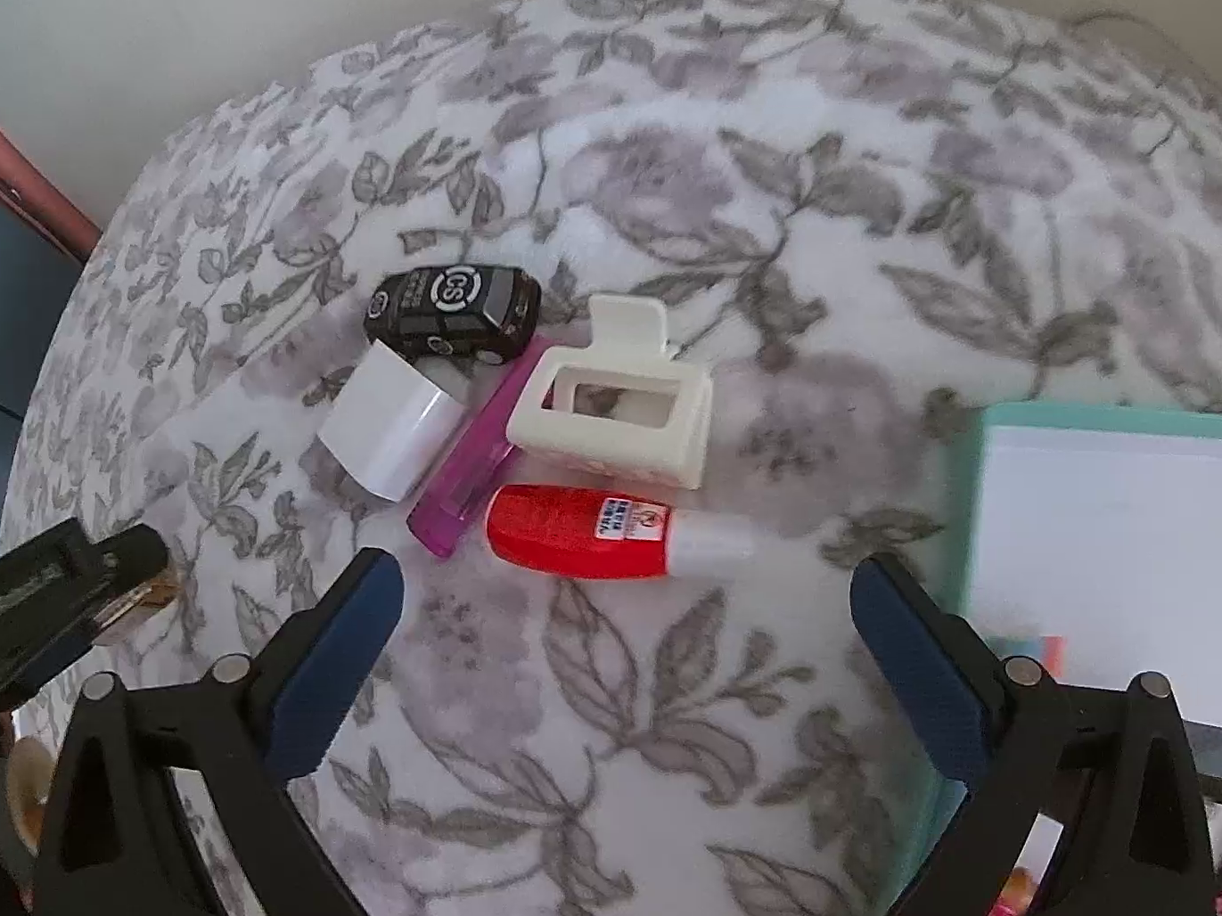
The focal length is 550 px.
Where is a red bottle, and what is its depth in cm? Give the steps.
Location: (560, 530)
Edges: (486, 525), (753, 547)
Size in pixels = √((753 - 486)² + (547 - 525)²) = 268 px
True size ≈ 7.4 cm
Distance from the camera = focal length × true size / size in pixels = 550 × 7.4 / 268 = 15.2 cm
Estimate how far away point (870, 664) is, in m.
0.13
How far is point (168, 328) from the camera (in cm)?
28.1
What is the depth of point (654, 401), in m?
0.16
